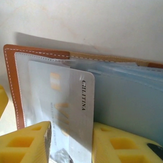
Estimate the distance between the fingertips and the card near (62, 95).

~2.4 cm

